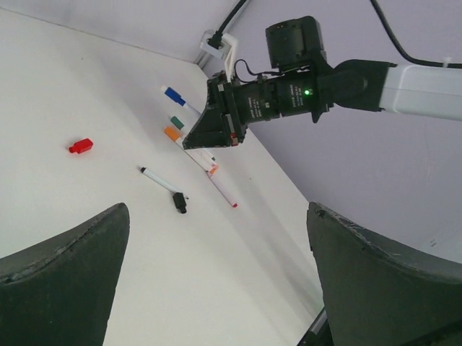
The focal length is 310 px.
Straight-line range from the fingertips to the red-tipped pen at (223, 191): 424 mm.
